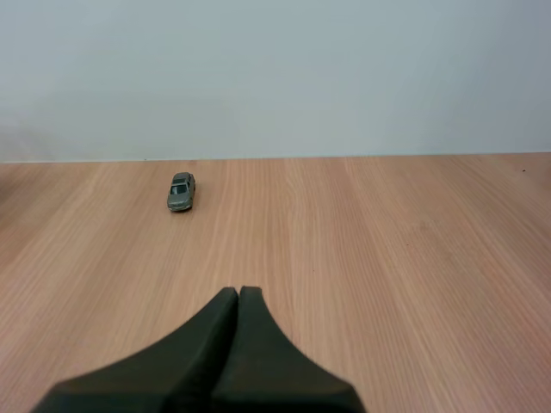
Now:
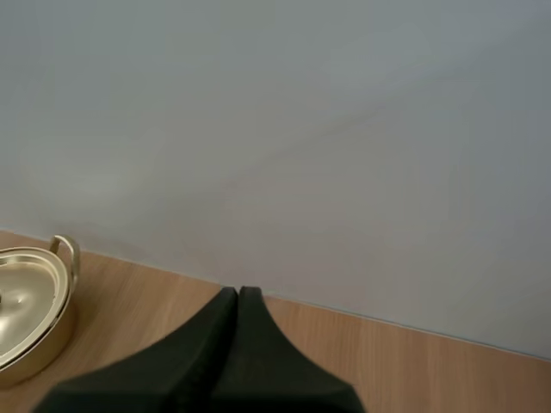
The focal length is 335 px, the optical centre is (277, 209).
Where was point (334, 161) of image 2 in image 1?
out of view
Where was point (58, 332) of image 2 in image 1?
out of view
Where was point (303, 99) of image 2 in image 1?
out of view
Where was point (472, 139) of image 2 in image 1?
out of view
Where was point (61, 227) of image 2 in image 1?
out of view
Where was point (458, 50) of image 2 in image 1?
out of view
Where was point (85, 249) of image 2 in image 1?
out of view
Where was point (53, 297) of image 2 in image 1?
out of view
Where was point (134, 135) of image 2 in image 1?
out of view
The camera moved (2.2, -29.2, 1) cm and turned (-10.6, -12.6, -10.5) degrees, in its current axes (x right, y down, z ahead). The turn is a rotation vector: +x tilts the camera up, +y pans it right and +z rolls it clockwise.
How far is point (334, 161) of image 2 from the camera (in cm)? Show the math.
Same point in image 1: out of view, so can't triangulate
Depth by eye ≈ 27.3 cm
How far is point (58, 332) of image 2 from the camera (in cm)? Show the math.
Same point in image 1: out of view, so can't triangulate
Depth by eye ≈ 39.1 cm
